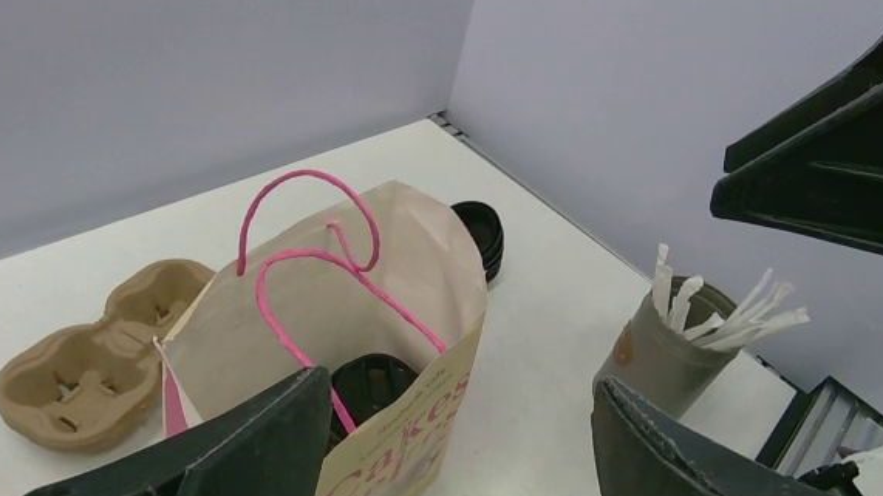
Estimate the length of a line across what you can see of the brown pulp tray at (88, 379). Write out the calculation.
Real size ≈ 9.6 cm
Opposite edges: (92, 323), (152, 410)
Apparent size = √((152 − 92)² + (410 − 323)²) = 106 px
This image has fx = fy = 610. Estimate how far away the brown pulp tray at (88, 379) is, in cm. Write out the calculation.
Depth = focal length × real size ÷ apparent size = 610 × 9.6 ÷ 106 = 55.2 cm
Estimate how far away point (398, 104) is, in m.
0.96
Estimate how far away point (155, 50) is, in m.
0.62
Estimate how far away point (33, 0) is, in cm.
51.6
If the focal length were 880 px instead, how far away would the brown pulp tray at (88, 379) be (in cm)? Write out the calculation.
Depth = focal length × real size ÷ apparent size = 880 × 9.6 ÷ 106 = 79.7 cm
